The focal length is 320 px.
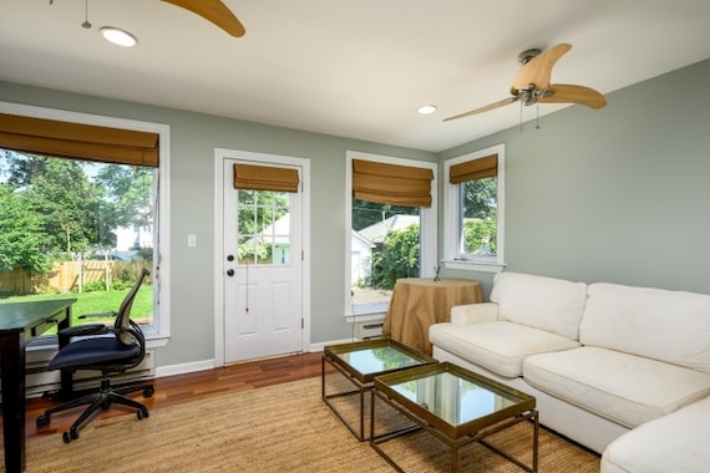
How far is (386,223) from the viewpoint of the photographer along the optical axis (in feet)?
13.5

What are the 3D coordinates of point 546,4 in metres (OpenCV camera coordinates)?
(0.94, -1.15, 1.71)

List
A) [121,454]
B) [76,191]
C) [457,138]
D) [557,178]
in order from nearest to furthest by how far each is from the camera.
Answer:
[121,454], [76,191], [557,178], [457,138]

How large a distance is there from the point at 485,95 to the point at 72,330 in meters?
3.57

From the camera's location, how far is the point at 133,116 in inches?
105

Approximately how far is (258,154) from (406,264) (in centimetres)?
226

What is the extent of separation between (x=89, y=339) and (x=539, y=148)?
4189mm

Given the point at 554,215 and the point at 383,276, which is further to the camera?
the point at 383,276

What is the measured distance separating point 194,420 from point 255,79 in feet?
7.92

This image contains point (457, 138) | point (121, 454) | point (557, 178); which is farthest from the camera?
point (457, 138)

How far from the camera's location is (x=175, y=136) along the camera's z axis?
9.31ft

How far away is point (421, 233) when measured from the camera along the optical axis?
170 inches

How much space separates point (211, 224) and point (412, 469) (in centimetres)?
252

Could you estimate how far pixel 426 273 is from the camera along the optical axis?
14.0 ft

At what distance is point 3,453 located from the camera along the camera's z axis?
65.2 inches

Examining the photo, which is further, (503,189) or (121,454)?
(503,189)

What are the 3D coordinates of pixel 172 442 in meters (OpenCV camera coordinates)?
(-1.08, 1.22, 1.81)

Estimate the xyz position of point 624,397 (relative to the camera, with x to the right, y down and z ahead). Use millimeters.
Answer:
(1301, 785, 1614)

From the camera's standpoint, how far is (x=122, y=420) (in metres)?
2.02

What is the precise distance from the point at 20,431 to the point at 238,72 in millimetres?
2429

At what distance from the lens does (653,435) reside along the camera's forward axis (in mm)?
1286

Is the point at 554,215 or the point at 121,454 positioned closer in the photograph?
the point at 121,454

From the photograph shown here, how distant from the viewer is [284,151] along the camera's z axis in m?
3.35
